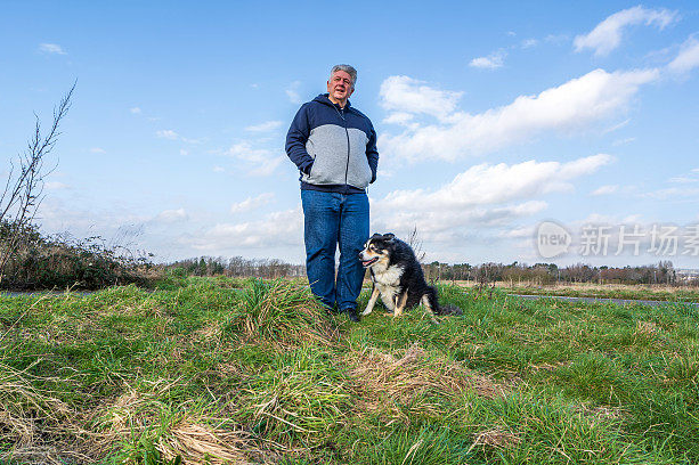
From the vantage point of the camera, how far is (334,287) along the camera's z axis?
5.18m

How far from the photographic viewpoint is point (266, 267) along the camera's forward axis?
17606mm

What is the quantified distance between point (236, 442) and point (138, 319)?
2.76 metres

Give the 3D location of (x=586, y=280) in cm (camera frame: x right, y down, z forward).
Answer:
(1315, 274, 2417)

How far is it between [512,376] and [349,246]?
236cm

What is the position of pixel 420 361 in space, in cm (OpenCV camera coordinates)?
(52, 97, 318)

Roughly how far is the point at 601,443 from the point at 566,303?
251 inches

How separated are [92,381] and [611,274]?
2723cm

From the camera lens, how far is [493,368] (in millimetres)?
3713

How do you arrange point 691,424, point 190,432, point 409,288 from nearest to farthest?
1. point 190,432
2. point 691,424
3. point 409,288

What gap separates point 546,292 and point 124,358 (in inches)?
663

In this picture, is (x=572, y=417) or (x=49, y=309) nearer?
(x=572, y=417)

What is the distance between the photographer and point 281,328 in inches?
148

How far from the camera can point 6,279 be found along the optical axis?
8.82 m

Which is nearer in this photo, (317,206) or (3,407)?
(3,407)

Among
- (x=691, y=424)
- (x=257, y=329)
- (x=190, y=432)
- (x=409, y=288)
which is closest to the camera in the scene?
(x=190, y=432)

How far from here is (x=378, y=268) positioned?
5.58m

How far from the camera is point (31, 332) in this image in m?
3.50

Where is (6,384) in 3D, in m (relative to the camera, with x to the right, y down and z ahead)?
(-2.08, 0.92, 2.48)

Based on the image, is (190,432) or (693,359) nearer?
(190,432)

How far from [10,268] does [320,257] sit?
7968 mm

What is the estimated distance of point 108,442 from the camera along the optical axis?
2177mm

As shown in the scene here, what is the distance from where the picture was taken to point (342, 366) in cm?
311
